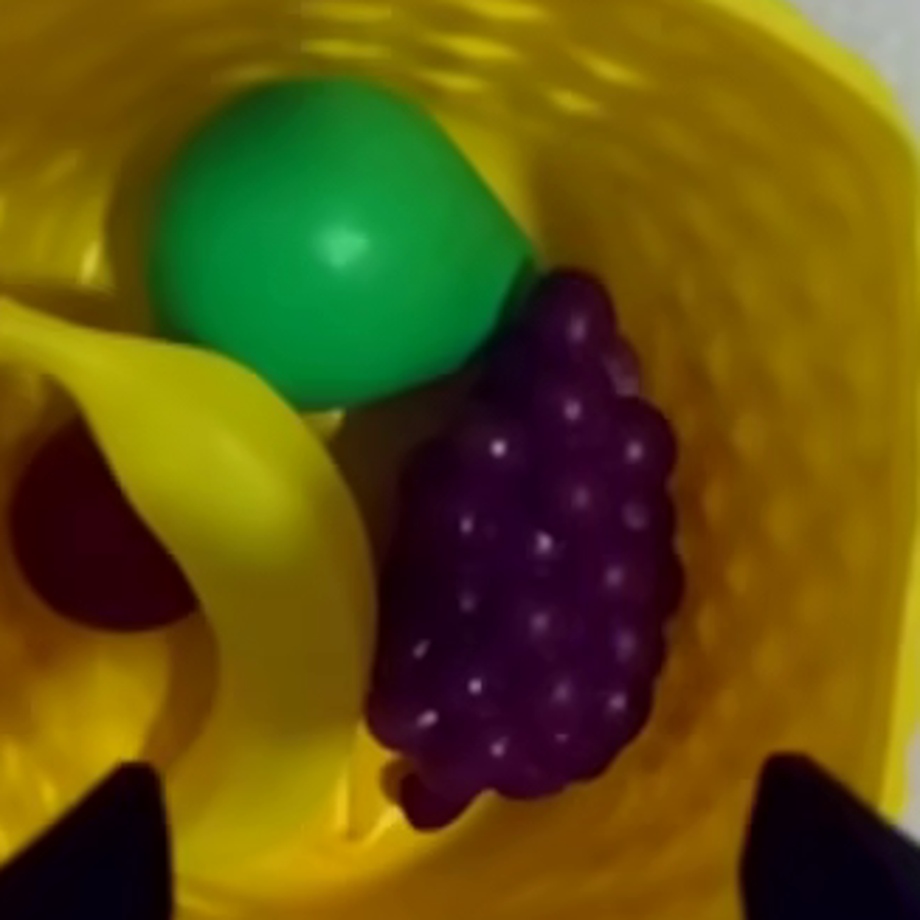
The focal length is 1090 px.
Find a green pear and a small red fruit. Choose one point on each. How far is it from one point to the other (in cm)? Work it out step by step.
Green pear: at (319, 232), depth ≈ 19.2 cm
Small red fruit: at (82, 530), depth ≈ 21.9 cm
Difference in the image plane ≈ 7.6 cm
Depth difference = 21.9 − 19.2 = 2.7 cm
Distance = √(difference in the image plane² + depth difference²) = √(7.6² + 2.7²) = 8.1 cm
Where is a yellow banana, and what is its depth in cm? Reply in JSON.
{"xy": [240, 530], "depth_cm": 20.0}
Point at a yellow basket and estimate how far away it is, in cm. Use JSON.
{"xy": [817, 175], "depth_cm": 16.6}
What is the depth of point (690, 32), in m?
0.153
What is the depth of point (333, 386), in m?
0.209
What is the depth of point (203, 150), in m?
0.195
